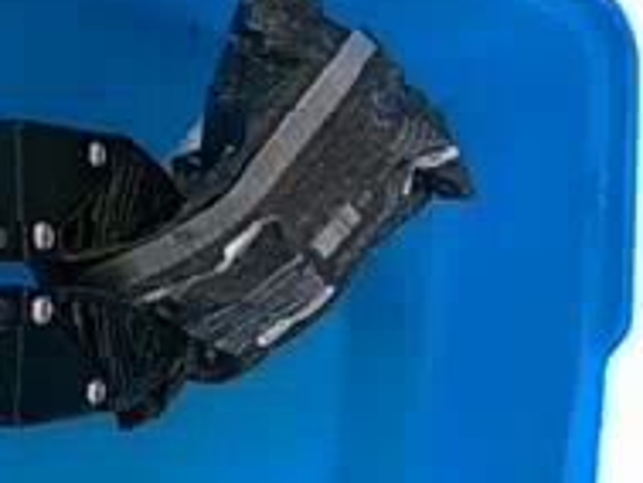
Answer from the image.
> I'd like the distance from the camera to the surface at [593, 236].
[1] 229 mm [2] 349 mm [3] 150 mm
[1]
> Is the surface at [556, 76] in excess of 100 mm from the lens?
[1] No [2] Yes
[2]
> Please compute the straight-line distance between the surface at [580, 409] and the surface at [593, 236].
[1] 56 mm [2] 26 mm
[1]
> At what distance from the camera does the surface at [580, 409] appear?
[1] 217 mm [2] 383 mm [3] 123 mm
[1]
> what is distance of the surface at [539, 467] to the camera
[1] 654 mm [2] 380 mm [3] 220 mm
[3]
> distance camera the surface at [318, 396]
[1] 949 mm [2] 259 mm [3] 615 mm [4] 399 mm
[2]
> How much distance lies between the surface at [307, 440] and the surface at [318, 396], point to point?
16 mm
